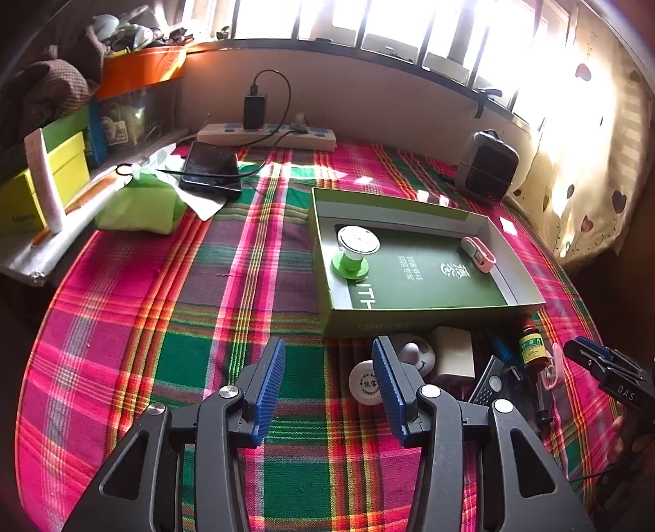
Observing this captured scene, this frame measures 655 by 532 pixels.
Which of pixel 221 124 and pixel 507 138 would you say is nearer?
pixel 221 124

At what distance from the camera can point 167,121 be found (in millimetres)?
408

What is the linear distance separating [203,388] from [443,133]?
2.172 feet

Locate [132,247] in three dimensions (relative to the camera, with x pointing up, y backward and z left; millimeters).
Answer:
(30, -194, 192)

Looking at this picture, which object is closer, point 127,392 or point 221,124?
point 127,392

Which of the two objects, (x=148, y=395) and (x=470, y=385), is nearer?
(x=148, y=395)

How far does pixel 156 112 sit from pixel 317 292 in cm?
52.7

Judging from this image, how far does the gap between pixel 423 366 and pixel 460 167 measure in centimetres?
41.6

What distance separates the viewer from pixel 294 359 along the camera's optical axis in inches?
6.28

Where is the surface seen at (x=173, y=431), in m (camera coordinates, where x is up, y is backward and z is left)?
(-0.051, -0.061, 0.051)

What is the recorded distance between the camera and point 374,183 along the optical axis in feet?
1.137

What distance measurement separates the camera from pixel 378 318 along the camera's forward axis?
0.519ft

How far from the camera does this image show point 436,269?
0.244 m

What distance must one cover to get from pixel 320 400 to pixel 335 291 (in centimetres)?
8.7

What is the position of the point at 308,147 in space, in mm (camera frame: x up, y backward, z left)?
(234, -409, 34)

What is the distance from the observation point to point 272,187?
291 millimetres

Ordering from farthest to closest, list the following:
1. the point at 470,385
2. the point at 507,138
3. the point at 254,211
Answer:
the point at 507,138 → the point at 254,211 → the point at 470,385

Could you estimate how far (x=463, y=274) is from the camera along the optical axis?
24.9cm

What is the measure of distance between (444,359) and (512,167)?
0.428 m

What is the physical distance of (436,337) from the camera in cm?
16.9

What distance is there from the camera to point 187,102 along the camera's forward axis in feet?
1.378

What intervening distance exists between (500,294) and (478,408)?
232 millimetres

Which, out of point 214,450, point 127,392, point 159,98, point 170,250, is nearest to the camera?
point 214,450
